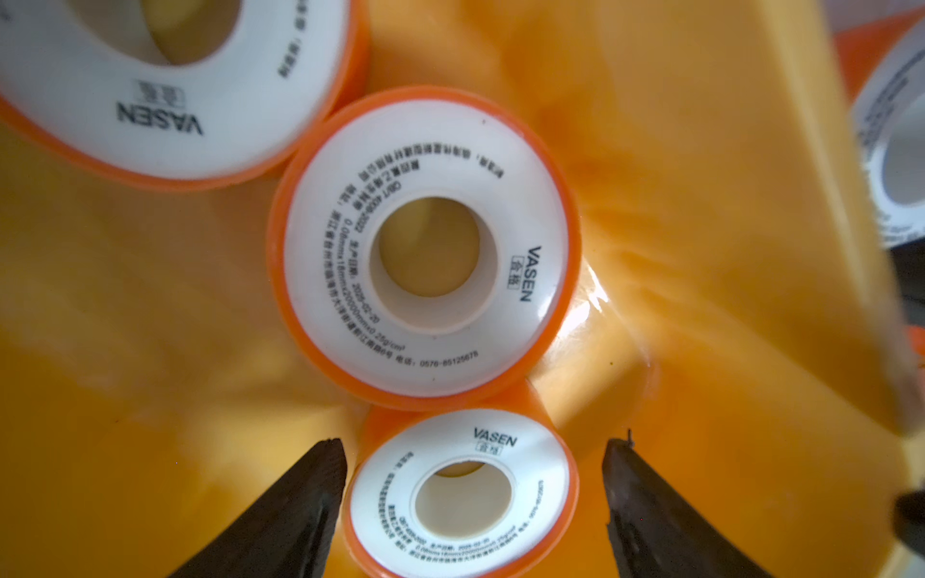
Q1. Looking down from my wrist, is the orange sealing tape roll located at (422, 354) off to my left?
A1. yes

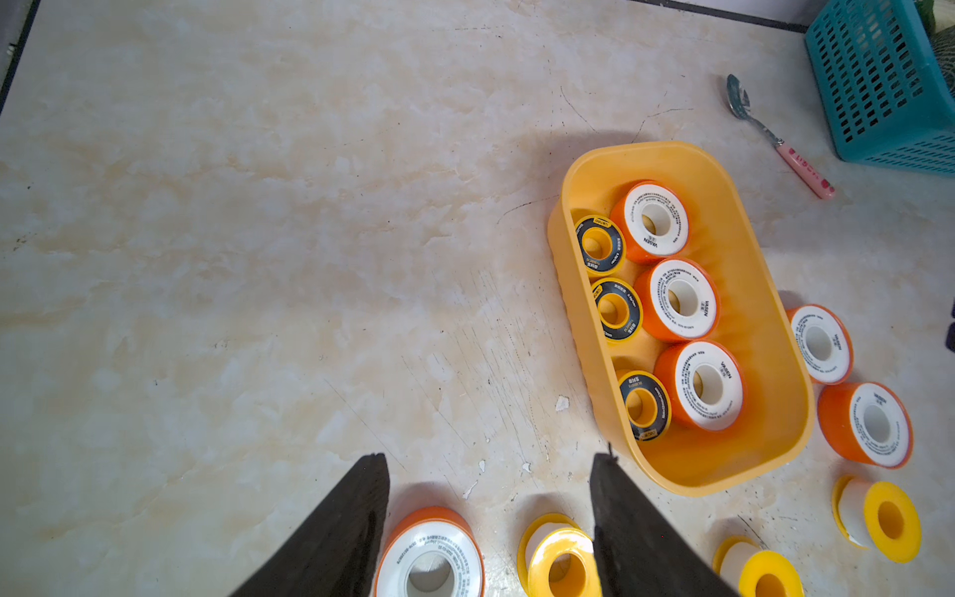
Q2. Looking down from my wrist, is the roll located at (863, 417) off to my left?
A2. no

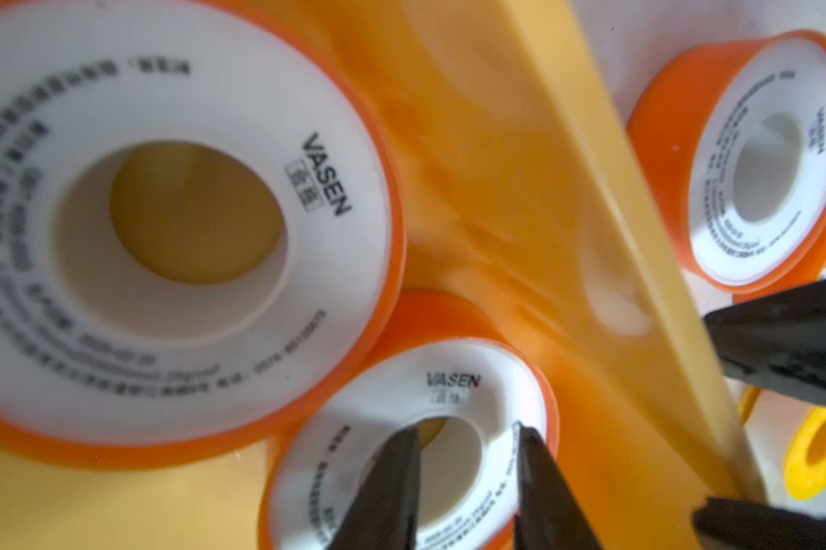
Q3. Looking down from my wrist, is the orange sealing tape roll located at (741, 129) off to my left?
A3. no

